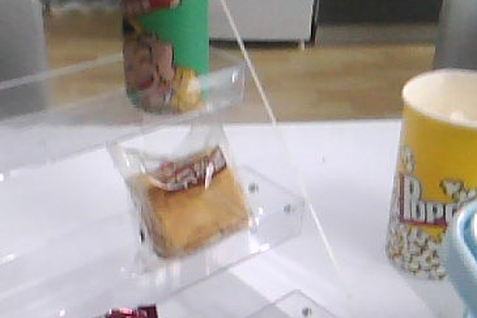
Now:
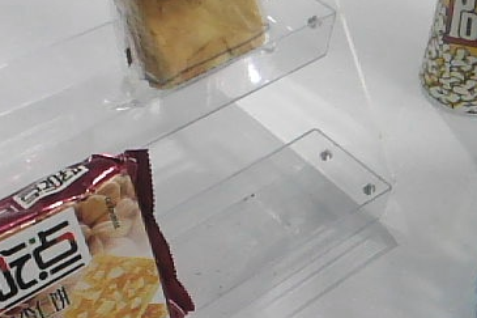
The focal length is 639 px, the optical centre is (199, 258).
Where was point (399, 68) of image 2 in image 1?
[367, 241]
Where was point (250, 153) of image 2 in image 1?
[242, 312]
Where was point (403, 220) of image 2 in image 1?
out of view
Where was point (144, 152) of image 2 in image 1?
[153, 308]
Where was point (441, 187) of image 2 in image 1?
out of view
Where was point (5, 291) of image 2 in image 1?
out of view
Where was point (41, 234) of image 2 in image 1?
out of view
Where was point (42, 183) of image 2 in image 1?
out of view
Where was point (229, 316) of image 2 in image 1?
out of view
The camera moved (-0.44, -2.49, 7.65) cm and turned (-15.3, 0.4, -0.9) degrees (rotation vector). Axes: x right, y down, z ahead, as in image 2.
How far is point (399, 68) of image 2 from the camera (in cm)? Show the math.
Same point in image 1: (367, 241)
Lens distortion: small
Without the rotation = (367, 241) rotated by (15.3, -0.4, 0.9) degrees = (371, 68)
Shift in x = 371 - 399 = -28 px
Pixels from centre = 371 - 199 = 172 px
Depth = (focal length * move right - pixels from centre * move ahead) / shift = (639 * (-0.44) - 172 * 7.65) / (-28) = (-281.16 - 1315.8) / (-28) = -1596.96 / (-28) = 57.0 cm
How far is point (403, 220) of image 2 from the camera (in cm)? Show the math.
Same point in image 1: out of view, so can't triangulate
Estimated depth ≈ 47.2 cm
